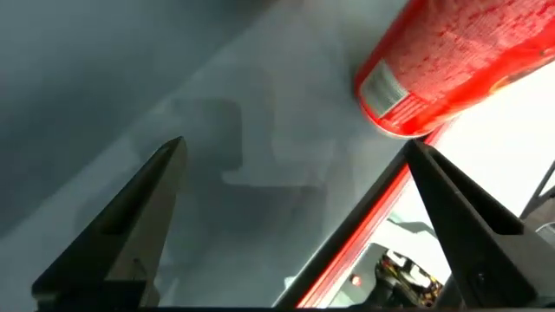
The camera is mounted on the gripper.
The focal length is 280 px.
The camera sees the point at (355, 50) at a depth of 8.1 inches.
Measured in 3D, the distance from the point at (355, 50) to the point at (427, 40) is 3.5 inches.
The camera is separated from the point at (427, 40) by 4.8 inches.
